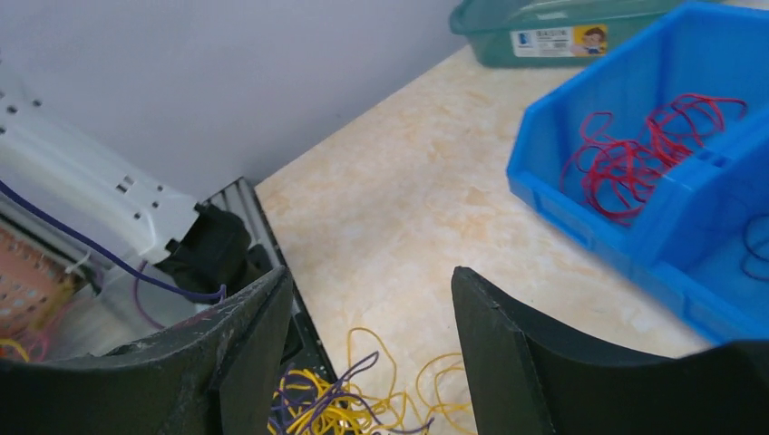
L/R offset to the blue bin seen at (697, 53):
31.8cm to the right.
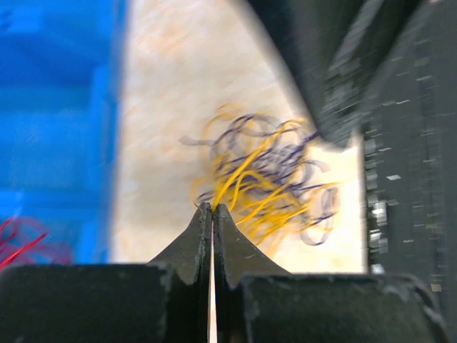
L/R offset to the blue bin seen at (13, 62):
20.4cm to the left.
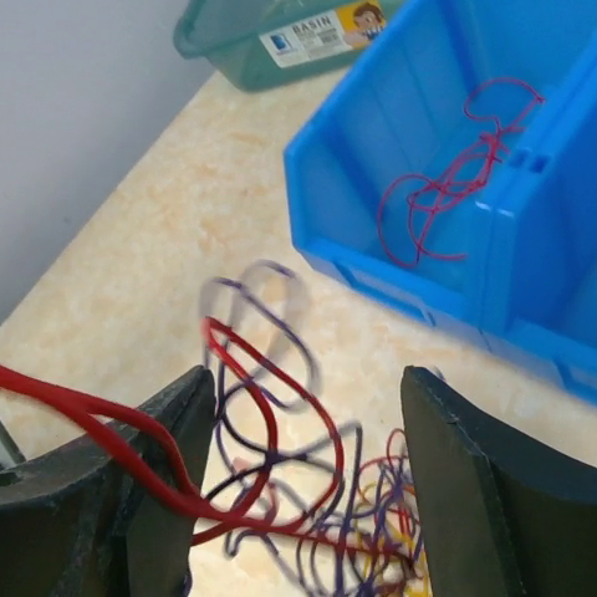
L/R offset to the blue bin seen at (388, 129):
5.0cm to the right.
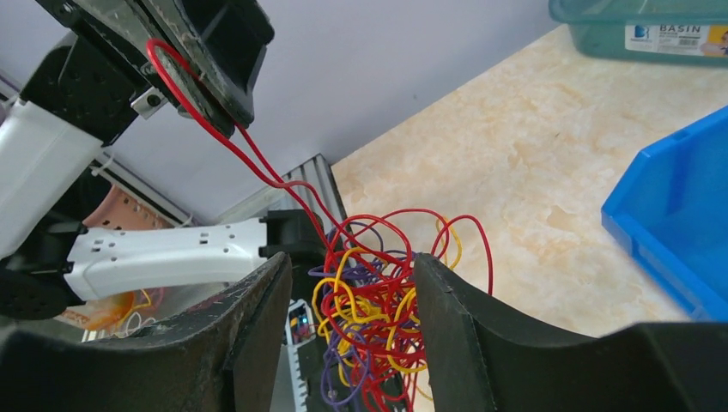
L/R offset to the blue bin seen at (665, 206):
29.9cm to the right.
